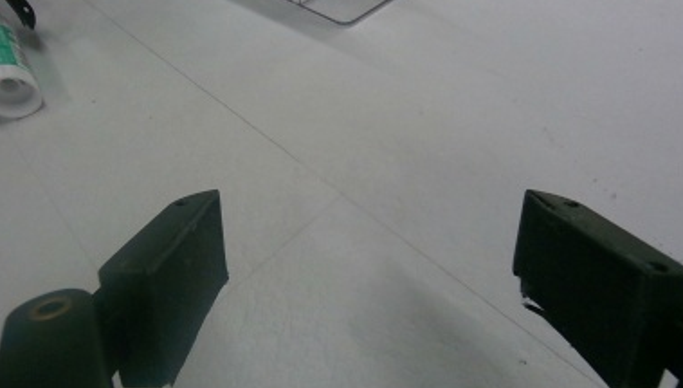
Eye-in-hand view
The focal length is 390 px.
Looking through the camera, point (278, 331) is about 0.136 m away.
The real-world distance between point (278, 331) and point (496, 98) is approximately 0.150 m.
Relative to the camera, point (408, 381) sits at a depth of 0.124 m.
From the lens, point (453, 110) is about 0.193 m away.
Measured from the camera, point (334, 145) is 0.186 m away.
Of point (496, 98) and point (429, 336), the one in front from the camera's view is point (429, 336).
